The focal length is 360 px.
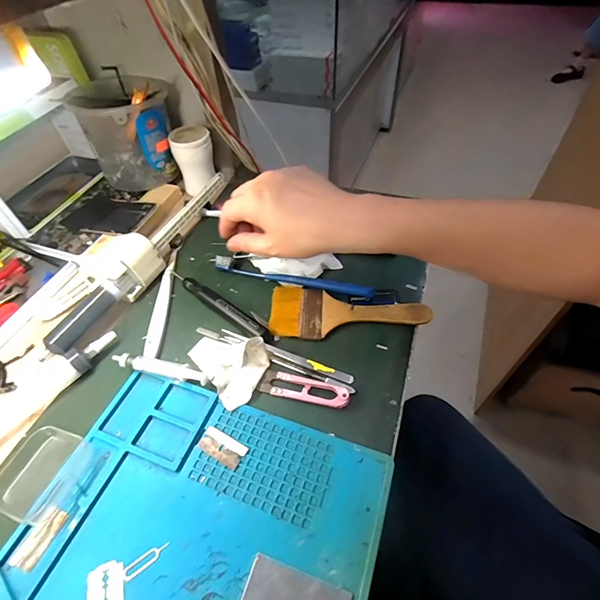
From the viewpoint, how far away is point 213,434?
304mm

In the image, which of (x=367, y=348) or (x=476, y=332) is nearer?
(x=367, y=348)

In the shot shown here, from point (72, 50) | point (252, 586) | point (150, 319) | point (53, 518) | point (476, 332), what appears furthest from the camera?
point (476, 332)

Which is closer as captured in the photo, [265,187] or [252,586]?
[252,586]

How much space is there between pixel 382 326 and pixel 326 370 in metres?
0.077

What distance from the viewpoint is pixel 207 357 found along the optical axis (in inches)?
13.86

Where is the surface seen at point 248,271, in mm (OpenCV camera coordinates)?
(-60, -33, 420)

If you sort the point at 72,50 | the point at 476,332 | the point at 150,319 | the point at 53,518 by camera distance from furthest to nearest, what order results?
the point at 476,332 > the point at 72,50 > the point at 150,319 > the point at 53,518

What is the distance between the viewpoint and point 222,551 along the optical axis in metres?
0.252

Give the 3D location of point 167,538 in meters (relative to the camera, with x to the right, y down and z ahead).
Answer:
(-0.095, 0.172, 0.259)

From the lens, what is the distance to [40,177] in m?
0.580

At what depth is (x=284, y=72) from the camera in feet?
3.358

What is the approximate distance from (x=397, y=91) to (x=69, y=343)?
95.31 inches

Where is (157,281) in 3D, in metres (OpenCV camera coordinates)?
(-0.166, -0.022, 0.420)

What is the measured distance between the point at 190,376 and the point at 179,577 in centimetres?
14.8

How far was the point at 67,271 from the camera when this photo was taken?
42.7 centimetres

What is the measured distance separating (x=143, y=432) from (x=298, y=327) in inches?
6.58

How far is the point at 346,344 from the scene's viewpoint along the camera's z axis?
0.354 metres

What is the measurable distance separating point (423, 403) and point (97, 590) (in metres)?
0.525

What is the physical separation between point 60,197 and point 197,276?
0.287 m

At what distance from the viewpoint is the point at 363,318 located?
0.368m

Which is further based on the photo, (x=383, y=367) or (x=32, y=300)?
(x=32, y=300)

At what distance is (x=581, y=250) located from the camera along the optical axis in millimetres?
260
